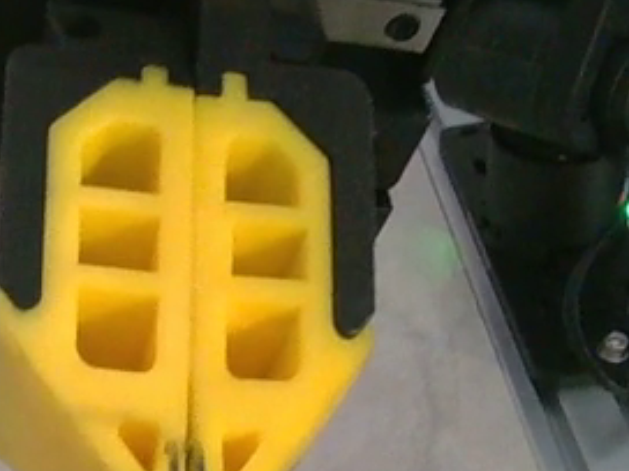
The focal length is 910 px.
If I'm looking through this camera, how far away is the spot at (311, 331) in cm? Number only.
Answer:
11.8
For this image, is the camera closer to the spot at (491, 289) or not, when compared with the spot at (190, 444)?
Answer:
no
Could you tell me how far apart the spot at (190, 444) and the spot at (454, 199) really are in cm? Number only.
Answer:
42.9
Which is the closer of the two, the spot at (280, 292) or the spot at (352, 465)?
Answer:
spot at (280, 292)
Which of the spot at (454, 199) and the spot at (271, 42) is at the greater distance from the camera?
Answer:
spot at (454, 199)
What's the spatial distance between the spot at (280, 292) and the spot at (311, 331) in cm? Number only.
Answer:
0.6
